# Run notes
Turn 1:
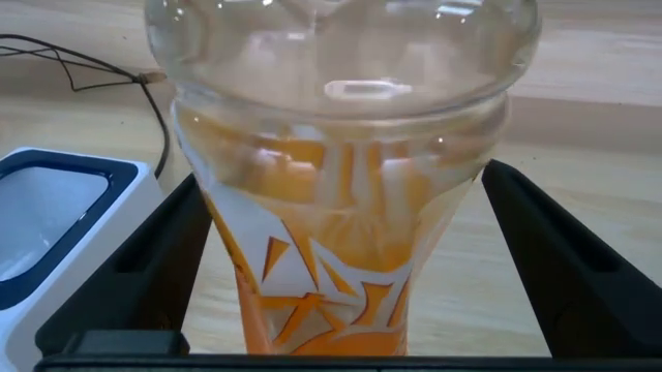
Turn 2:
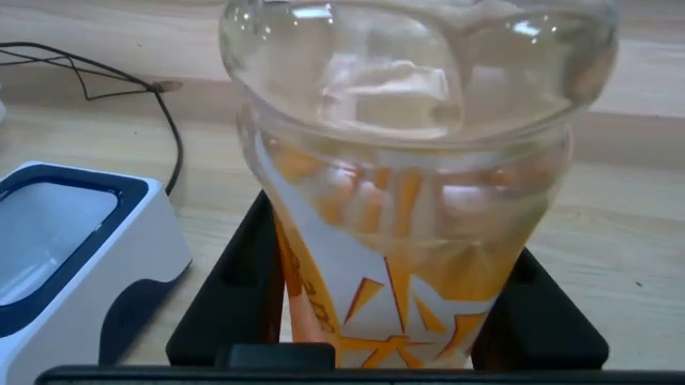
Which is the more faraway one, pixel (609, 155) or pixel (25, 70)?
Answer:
pixel (25, 70)
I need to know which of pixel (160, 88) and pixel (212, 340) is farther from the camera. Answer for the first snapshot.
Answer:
pixel (160, 88)
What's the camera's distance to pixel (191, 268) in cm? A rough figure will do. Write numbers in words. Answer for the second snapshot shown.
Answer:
twenty-four centimetres
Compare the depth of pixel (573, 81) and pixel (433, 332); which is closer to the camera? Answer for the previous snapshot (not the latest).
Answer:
pixel (433, 332)
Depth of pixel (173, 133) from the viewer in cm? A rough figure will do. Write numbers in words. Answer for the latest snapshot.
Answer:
thirty-nine centimetres
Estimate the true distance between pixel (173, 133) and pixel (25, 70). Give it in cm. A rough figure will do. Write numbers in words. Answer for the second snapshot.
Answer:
thirty-five centimetres
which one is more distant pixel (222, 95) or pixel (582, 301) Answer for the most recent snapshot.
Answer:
pixel (222, 95)
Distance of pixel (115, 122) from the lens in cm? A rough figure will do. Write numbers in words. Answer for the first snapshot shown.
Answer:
thirty-nine centimetres
